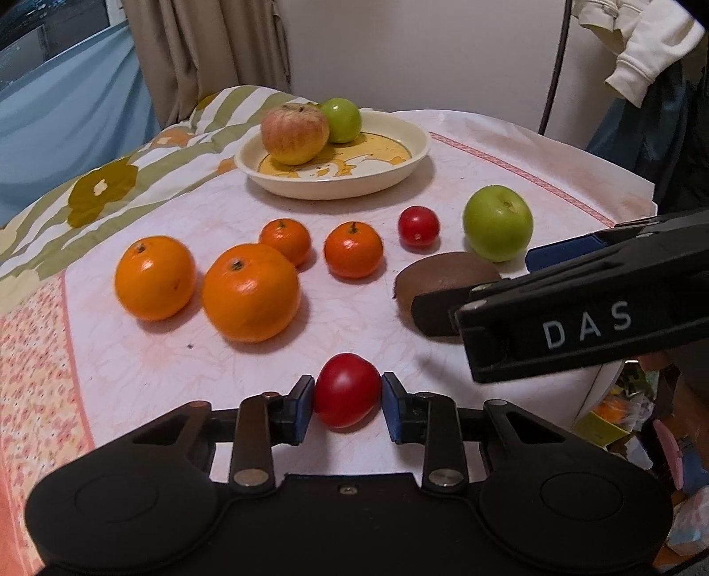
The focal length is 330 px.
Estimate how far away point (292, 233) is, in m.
0.21
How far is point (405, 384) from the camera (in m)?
0.17
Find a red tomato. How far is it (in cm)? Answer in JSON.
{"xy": [347, 381], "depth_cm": 14.0}
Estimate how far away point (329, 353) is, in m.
0.18
